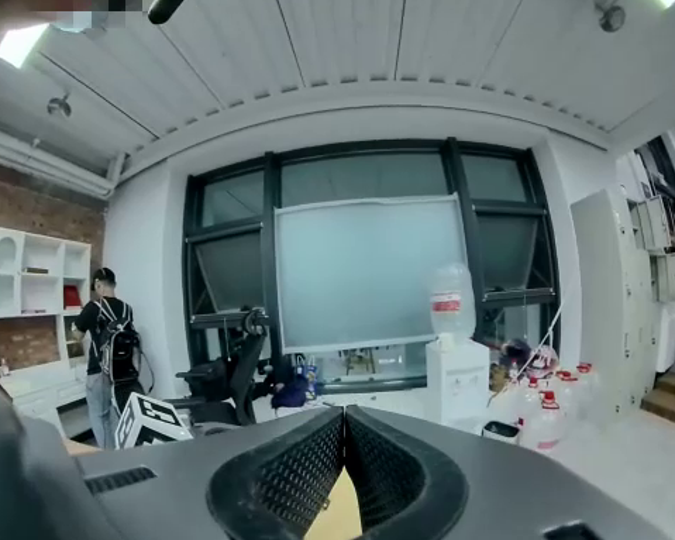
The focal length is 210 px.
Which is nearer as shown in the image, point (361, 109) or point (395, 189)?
point (361, 109)

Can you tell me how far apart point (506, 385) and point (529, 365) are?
33.1cm

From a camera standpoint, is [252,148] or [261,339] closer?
[261,339]

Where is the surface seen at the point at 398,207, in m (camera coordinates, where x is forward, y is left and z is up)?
(1.751, -0.503, 0.532)

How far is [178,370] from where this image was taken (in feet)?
5.02

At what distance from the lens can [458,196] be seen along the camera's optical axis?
5.406ft

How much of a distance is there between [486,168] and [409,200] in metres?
0.97

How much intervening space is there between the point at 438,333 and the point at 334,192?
4.792 ft

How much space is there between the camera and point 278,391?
1462 millimetres

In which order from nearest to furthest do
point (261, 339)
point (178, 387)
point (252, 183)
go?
point (261, 339), point (178, 387), point (252, 183)

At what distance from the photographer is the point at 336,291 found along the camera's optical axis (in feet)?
5.66

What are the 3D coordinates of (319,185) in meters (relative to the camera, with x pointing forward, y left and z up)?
(1.932, 0.171, 0.778)

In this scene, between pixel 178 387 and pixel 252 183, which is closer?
pixel 178 387

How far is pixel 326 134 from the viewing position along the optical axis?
171.0cm

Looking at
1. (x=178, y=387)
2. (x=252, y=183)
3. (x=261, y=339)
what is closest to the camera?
(x=261, y=339)

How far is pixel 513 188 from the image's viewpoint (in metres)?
1.74

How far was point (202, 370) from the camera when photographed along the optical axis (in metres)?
1.48

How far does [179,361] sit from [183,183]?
1690 millimetres

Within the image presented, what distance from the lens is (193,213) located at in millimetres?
1958

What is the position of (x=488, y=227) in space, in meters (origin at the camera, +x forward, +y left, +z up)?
(1.642, -1.318, 0.411)

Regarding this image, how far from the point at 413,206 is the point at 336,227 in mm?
680

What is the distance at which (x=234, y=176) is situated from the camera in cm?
202.4

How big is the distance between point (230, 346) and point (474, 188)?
2.72 m
